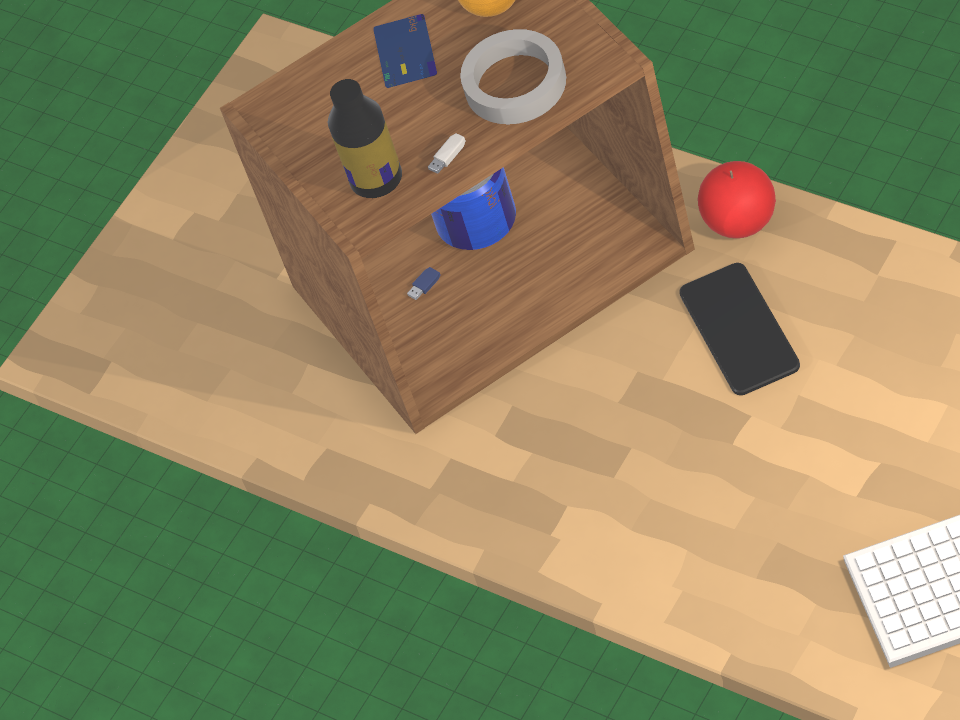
What's the camera's distance to the card located at [405, 51]? (in feet) A rough figure will do. Leave out the unit.
10
i need the depth for the bottle located at [363, 141]
(in feet) A rough figure will do. Leave out the unit.
10
Say the depth of the plug located at [447, 153]. (in feet) A rough figure will do. Leave out the unit.
10
Measure the spot at pixel [212, 119] to the plug located at [447, 153], straight line. (in feet) A rough figure will do. Leave out the unit.
2
How far is the spot at pixel [854, 565] away from the bottle located at [363, 141]? (in feet) A rough figure will do. Leave out the unit.
2
Let me know the depth of the spot at pixel [760, 211]. (in feet) A rough figure will do. Leave out the unit.
11
Work out how far the spot at pixel [599, 164] is from the camera's viewpoint. (in feet) A rough figure will do. Leave out the unit.
11
Is the spot at pixel [854, 674] further away from the camera than the spot at pixel [212, 119]? (Y/N)
N.
